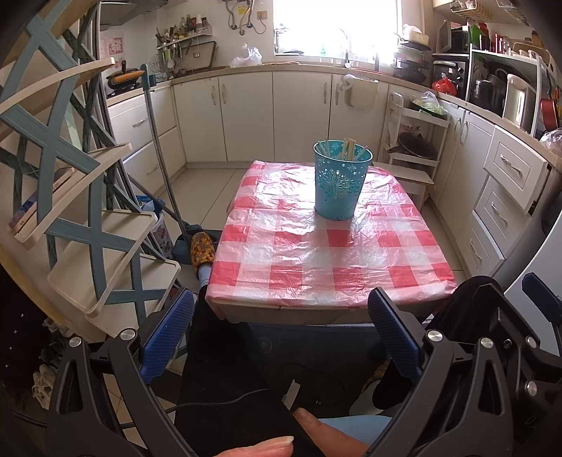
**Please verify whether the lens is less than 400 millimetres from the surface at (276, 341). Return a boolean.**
False

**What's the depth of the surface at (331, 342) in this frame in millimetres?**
657 millimetres.

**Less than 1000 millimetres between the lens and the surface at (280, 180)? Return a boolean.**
True

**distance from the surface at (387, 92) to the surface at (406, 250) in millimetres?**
1183 millimetres.

